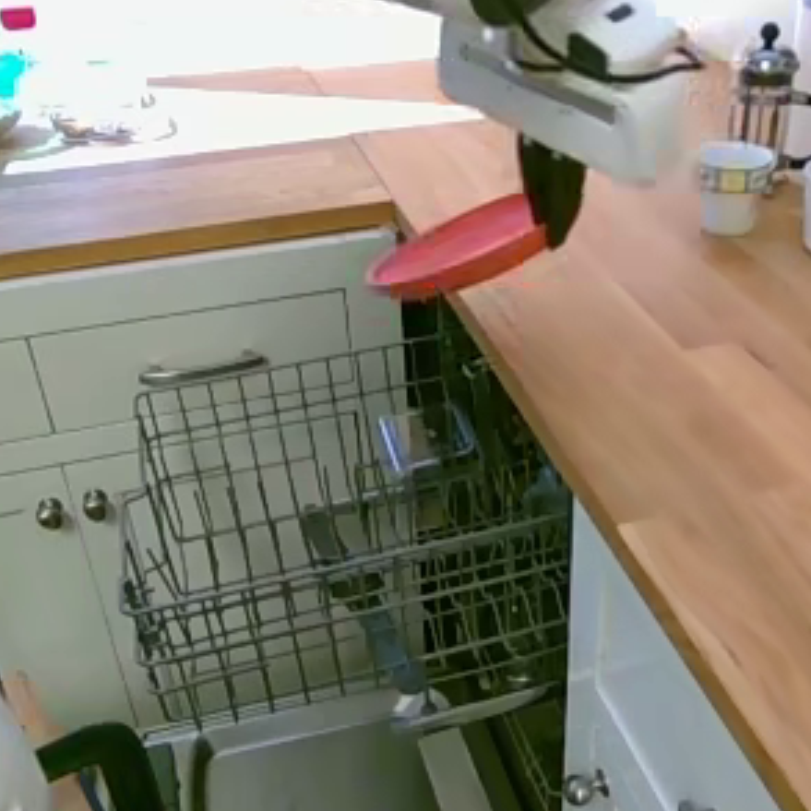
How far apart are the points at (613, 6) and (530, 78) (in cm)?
8.6
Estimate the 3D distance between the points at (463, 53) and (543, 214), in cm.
12.9
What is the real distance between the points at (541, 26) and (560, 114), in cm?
7.5
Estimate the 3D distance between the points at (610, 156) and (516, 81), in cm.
8.9
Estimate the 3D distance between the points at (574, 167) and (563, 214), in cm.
4.3
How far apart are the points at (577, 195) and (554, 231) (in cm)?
3.3
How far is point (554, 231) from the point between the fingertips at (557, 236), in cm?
2.1
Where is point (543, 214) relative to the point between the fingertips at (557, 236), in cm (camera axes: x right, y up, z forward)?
-1.1, 1.3, -2.3
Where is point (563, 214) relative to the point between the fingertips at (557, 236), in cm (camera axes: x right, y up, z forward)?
0.3, 1.1, -3.4
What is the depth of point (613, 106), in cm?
68.5
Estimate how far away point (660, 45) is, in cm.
65.7
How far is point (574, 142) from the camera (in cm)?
72.6
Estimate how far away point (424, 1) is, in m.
0.583
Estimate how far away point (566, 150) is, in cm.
74.8
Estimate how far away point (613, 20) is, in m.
0.653
